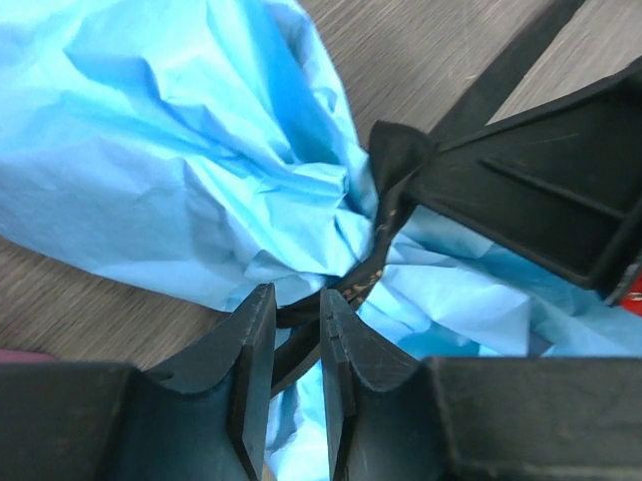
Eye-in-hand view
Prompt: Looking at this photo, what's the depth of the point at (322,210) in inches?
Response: Depth: 5.7 inches.

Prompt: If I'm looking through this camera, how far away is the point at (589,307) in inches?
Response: It's 6.2 inches away.

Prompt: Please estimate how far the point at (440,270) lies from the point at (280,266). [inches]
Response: Close to 2.3 inches.

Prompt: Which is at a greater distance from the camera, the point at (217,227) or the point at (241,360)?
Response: The point at (217,227) lies farther out.

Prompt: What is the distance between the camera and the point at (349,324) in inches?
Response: It's about 4.2 inches away.

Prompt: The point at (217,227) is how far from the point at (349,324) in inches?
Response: Estimated: 2.3 inches.

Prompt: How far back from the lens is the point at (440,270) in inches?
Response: 6.2 inches from the camera.

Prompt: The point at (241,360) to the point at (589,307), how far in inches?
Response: It comes to 5.3 inches.

